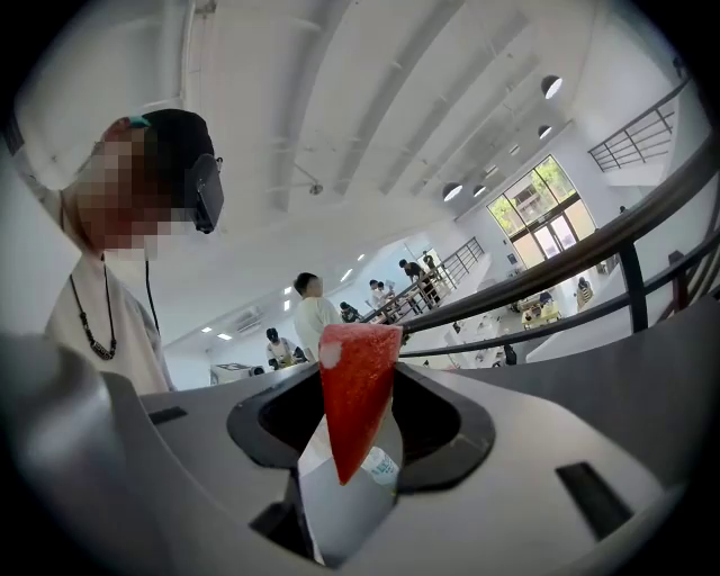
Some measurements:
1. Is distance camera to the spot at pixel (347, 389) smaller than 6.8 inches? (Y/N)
Y
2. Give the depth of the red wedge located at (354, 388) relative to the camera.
Looks like 3.2 inches.
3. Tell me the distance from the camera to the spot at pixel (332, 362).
Estimated at 3.2 inches.
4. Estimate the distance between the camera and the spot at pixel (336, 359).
Close to 3.2 inches.
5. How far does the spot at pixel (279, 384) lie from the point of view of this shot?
That's 2.7 inches.
